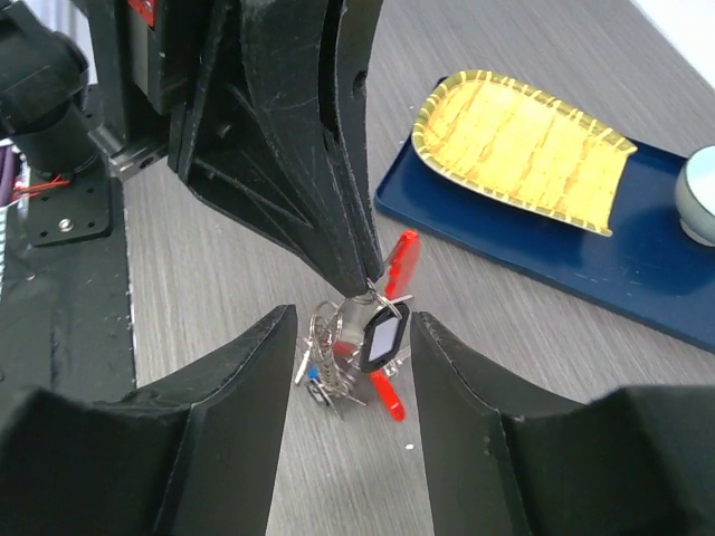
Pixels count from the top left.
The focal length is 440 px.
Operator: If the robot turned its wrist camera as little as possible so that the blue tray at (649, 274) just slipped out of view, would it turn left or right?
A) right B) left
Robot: B
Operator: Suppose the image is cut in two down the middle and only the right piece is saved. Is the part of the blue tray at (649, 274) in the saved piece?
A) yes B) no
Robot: A
